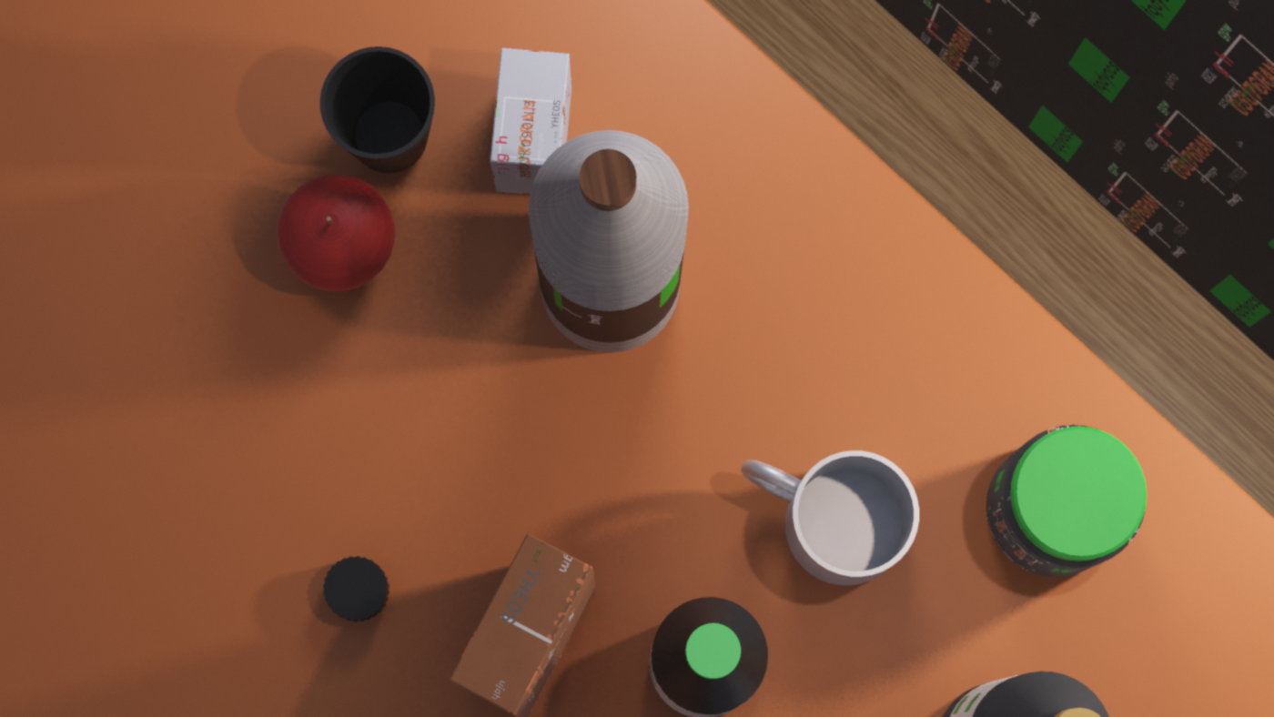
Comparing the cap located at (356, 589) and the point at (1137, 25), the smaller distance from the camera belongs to the cap located at (356, 589).
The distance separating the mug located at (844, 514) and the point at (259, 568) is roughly 37 cm.
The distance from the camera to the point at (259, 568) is 168 cm.
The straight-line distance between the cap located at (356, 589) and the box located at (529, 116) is 31 cm.
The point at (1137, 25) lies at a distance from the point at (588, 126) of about 65 cm.
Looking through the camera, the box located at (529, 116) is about 164 cm away.
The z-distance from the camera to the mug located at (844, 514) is 168 cm.
